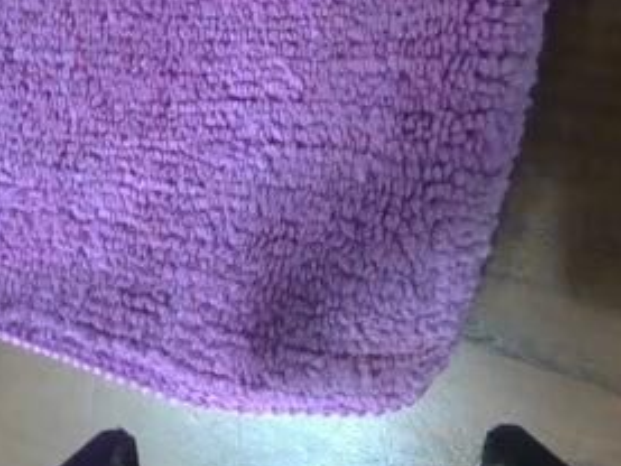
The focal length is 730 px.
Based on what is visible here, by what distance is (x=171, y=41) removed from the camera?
11.0 cm

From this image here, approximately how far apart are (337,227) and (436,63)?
0.090 ft

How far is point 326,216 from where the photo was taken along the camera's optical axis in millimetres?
109

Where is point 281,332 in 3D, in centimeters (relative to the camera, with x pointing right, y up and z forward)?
(-0.5, -1.5, 11.4)

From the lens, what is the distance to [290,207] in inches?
4.37

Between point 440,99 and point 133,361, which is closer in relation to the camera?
point 440,99

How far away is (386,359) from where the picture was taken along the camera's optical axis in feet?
0.36

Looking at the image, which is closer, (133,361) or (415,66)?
(415,66)

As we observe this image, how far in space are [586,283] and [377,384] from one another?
3.7 centimetres

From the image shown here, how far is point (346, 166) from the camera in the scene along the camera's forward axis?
0.348ft

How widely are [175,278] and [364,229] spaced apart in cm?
3.5

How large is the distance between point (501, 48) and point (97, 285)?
0.255 feet

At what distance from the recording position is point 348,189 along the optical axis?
0.349 ft

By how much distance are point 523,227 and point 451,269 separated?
0.02 m

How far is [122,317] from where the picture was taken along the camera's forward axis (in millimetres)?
126

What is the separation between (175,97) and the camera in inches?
4.41

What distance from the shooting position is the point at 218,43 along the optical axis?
108 millimetres

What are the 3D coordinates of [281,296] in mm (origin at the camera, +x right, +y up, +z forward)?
(-5, -10, 113)

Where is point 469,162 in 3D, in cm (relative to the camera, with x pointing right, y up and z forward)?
(2.2, 1.0, 10.0)

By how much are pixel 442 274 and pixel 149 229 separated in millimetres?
50
